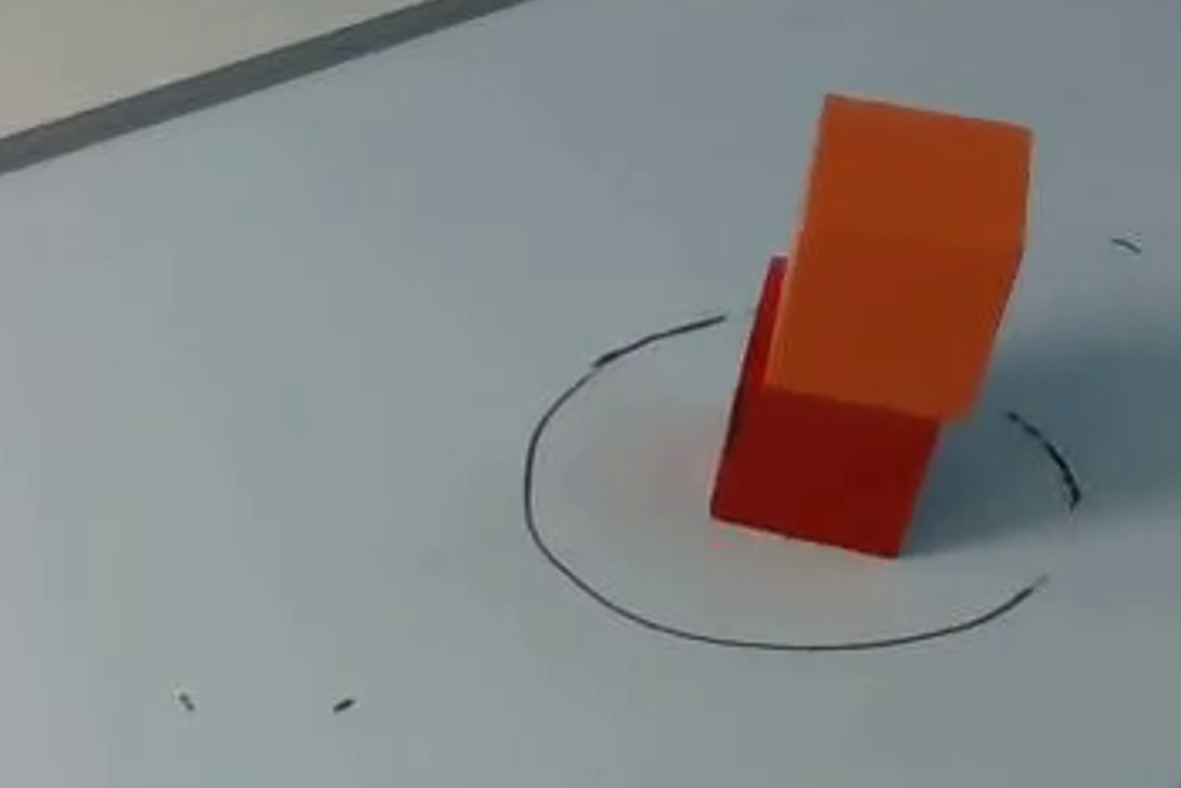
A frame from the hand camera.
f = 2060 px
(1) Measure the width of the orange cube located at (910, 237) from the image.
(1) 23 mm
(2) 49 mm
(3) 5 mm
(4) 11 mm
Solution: 2
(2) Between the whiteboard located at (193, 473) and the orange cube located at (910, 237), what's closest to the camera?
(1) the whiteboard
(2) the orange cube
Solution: 2
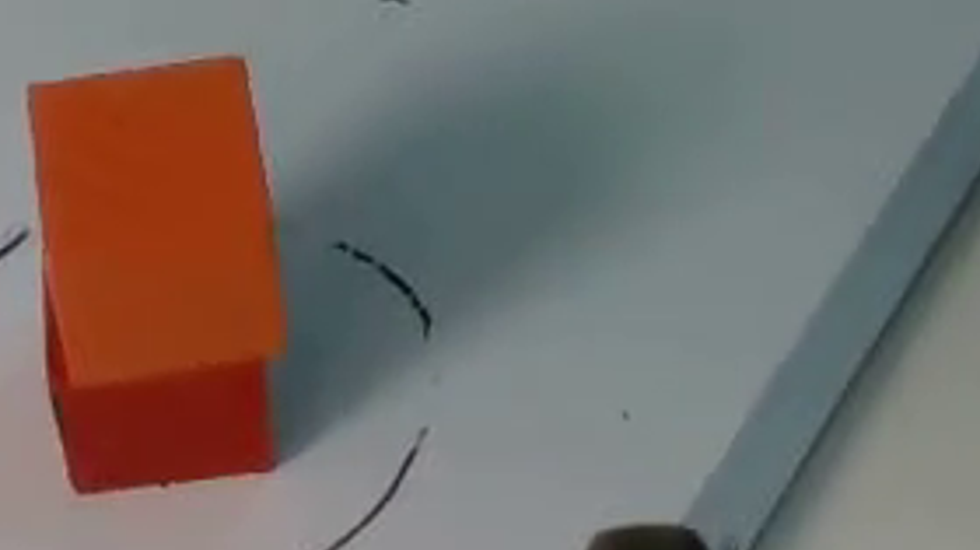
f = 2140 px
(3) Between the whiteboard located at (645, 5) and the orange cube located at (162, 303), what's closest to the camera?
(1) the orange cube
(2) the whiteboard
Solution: 1
